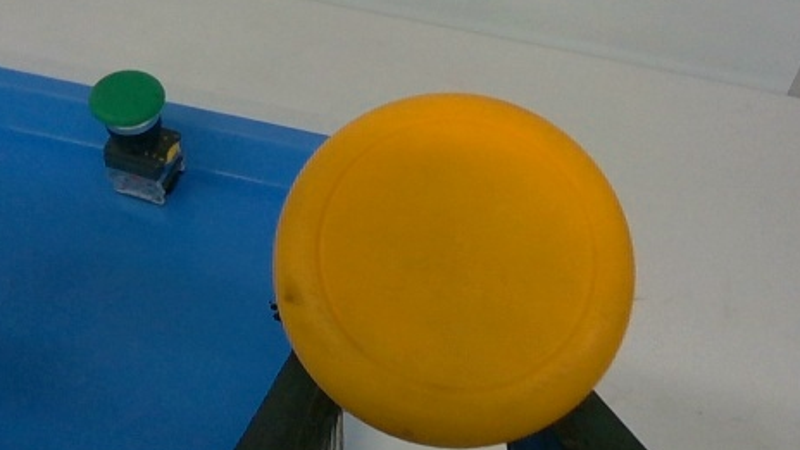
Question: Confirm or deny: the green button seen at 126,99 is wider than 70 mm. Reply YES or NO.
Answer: NO.

